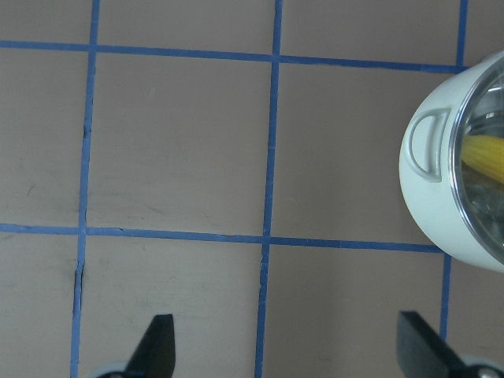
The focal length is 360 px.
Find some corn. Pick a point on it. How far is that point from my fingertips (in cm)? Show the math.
Where the fingertips would meet: at (282, 321), depth: about 16.0 cm
Corn: at (482, 150), depth: about 39.9 cm
Ahead = object depth - fingertip depth = 39.9 - 16.0 = 23.9 cm
Right of the fingertips: about 23.7 cm
Down from the fingertips: about -10.1 cm
Straight-line distance = sqrt(ahead^2 + right^2 + down^2) = sqrt(23.9^2 + 23.7^2 + (-10.1)^2) = 35.1 cm
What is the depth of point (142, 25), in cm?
47.6
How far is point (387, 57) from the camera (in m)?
0.478
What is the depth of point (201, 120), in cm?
47.6
